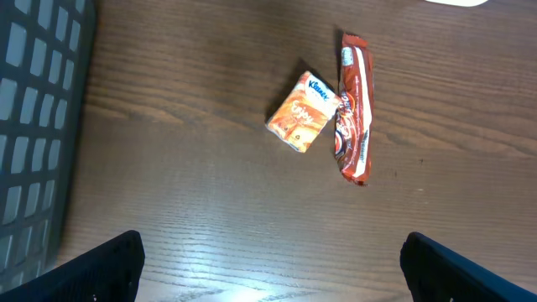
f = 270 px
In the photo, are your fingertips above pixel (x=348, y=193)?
No.
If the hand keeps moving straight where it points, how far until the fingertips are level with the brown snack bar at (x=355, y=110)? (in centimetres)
22.2 centimetres ahead.
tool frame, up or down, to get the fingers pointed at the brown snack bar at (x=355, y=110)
You'd move down.
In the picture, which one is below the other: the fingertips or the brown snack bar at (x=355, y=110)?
In the picture, the fingertips are below the brown snack bar at (x=355, y=110).
